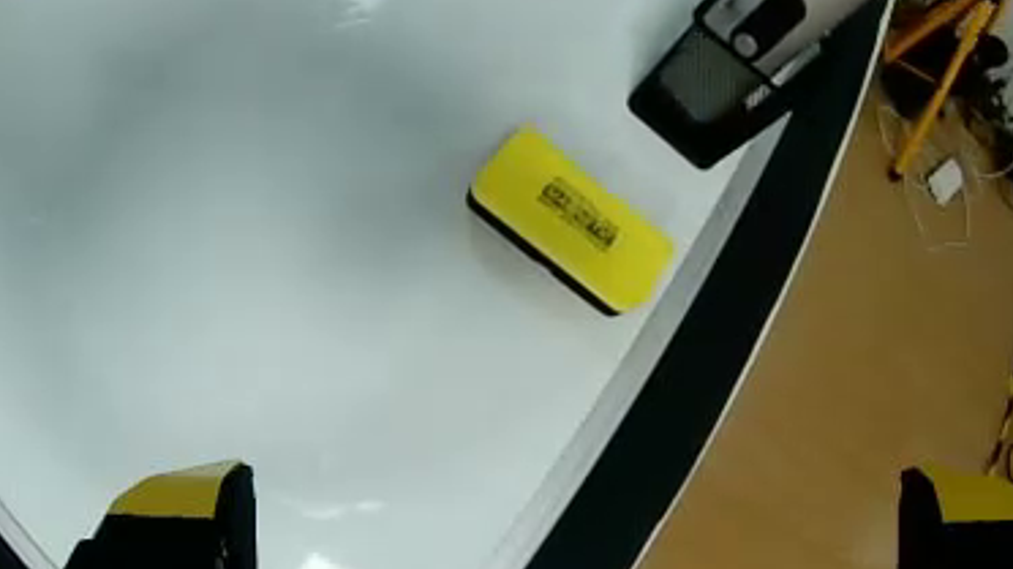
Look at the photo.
Along the viewing direction, how far away is the yellow eraser seen at [529, 189]? No need to be exact. Say it as you would aloud. -> thirty centimetres
How wide is the yellow eraser seen at [529, 189] from the gripper's point of view? No need to be exact. Say it as you would aloud. -> five centimetres
The yellow eraser seen at [529, 189] — real length? No need to be exact. Say it as you would aloud. -> eleven centimetres
